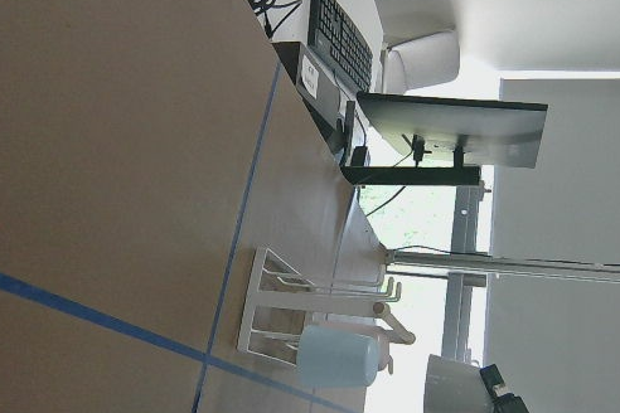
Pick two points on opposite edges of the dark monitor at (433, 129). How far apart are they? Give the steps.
Physical span: about 31.6 cm
Edge pixels: (371, 125), (541, 136)
Span in the image = sqrt((541 - 371)^2 + (136 - 125)^2) = 170 px
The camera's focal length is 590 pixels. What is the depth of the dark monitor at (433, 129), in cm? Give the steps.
Distance from the camera = focal length * physical span / span in the image = 590 * 31.6 / 170 = 109.7 cm
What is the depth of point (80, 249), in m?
0.447
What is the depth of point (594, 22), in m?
2.354
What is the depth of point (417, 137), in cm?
119.0
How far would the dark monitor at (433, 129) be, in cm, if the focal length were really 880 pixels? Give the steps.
Distance from the camera = focal length * physical span / span in the image = 880 * 31.6 / 170 = 163.6 cm
